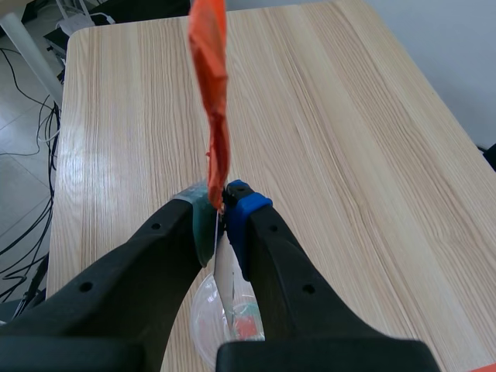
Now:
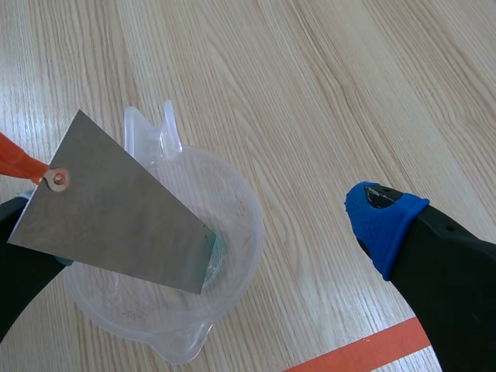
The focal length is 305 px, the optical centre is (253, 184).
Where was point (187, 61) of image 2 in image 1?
[249, 179]
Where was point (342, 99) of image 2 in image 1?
[359, 216]
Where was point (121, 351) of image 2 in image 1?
out of view
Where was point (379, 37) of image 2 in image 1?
[387, 169]
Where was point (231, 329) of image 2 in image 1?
out of view
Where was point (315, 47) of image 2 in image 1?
[340, 174]
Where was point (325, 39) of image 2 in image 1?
[348, 168]
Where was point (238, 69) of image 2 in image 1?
[284, 187]
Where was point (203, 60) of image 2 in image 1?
[260, 179]
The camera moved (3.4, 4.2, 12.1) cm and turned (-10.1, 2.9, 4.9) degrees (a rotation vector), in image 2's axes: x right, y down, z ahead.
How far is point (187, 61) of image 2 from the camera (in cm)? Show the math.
Match in image 1: (249, 179)
Lens distortion: small
Corrected for the turn = (249, 179) rotated by (10.1, -2.9, -4.9) degrees = (231, 126)
Parallax in y = 126 - 61 = 65 px
Pixels from centre = 126 - 184 = -58 px
Depth = (focal length * move down - pixels from centre * move ahead) / parallax = (305 * 4.2 - (-58) * 12.1) / 65 = (1281 - (-701.8)) / 65 = 1982.8 / 65 = 30.5 cm
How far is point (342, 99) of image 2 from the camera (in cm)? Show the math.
Match in image 1: (359, 216)
Lens distortion: small
Corrected for the turn = (359, 216) rotated by (10.1, -2.9, -4.9) degrees = (342, 154)
Parallax in y = 154 - 99 = 55 px
Pixels from centre = 154 - 184 = -30 px
Depth = (focal length * move down - pixels from centre * move ahead) / parallax = (305 * 4.2 - (-30) * 12.1) / 55 = (1281 - (-363)) / 55 = 1644 / 55 = 29.9 cm
